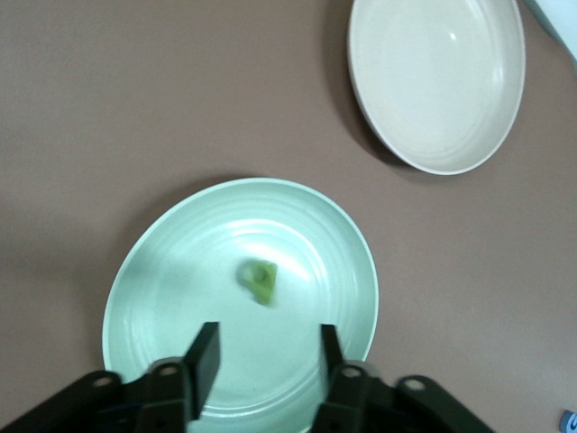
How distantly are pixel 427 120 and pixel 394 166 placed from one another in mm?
55

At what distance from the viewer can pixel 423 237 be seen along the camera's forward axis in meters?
0.333

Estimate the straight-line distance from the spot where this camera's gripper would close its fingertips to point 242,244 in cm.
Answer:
10.1

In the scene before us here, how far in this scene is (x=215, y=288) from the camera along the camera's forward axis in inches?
9.67

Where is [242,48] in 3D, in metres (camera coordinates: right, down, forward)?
(-0.035, -0.122, 0.246)

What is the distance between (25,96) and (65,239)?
8.5cm

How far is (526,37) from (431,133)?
176 mm

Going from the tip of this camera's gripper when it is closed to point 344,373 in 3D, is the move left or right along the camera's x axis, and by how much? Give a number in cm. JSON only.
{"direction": "right", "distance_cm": 2.8}

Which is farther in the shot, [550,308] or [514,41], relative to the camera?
[550,308]

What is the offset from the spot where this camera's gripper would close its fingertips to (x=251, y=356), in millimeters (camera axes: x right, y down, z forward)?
(-20, 40, 97)

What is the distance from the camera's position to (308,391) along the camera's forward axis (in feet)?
0.912

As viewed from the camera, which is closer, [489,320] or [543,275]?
[489,320]

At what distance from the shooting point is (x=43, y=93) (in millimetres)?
201

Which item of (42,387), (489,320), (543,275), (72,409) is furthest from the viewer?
(543,275)

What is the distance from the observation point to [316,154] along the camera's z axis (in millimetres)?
278

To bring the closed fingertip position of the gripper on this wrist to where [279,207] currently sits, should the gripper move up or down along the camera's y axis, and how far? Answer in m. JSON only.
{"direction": "up", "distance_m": 0.072}

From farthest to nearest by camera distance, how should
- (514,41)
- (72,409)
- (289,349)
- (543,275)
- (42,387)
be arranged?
1. (543,275)
2. (514,41)
3. (289,349)
4. (42,387)
5. (72,409)

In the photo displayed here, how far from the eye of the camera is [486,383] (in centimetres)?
39.2

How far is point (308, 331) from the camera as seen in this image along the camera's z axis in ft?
0.915

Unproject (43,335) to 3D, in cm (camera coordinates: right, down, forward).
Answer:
(-15.1, 7.0, 21.2)

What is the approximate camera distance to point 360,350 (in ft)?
0.913

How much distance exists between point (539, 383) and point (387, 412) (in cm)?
46.0

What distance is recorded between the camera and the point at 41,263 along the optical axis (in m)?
0.208

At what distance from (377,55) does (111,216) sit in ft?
0.782

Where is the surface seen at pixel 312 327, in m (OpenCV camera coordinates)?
(0.017, 0.086, 0.280)

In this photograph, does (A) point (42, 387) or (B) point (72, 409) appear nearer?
(B) point (72, 409)

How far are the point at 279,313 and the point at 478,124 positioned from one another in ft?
0.857
